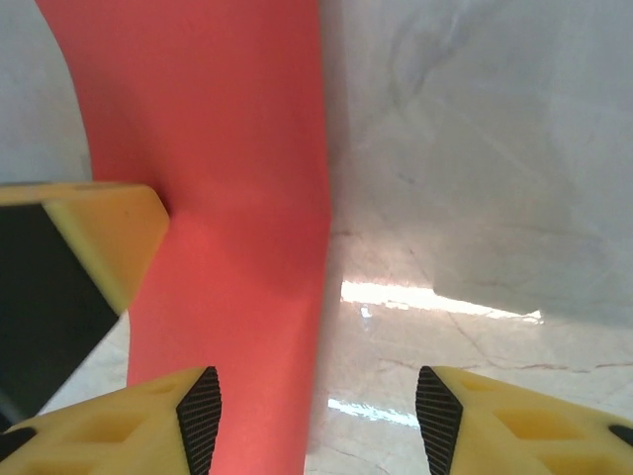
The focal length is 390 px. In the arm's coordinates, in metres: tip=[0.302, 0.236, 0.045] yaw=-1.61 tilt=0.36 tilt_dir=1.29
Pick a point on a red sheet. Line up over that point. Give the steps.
Red sheet: pixel (201, 91)
Where the gripper would land: (354, 312)
Offset right in the picture ~ -0.047 m
Offset up in the picture ~ 0.066 m
Picture right, in the arm's axes = (cos(yaw), sin(yaw)) = (cos(-1.61), sin(-1.61)) = (-0.039, -0.999)
Picture up, in the arm's axes = (-sin(yaw), cos(yaw)) = (0.999, -0.039)
Move = offset right * picture right + offset up * picture up = -0.047 * (-0.039, -0.999) + 0.066 * (0.999, -0.039) = (0.068, 0.044) m
Target = tip + move = (0.302, 0.236) + (0.068, 0.044) = (0.370, 0.280) m
Distance to move = sqrt(0.068**2 + 0.044**2) = 0.081 m
Lined up to begin with (within 0.02 m)? 0.081 >= 0.02, so no
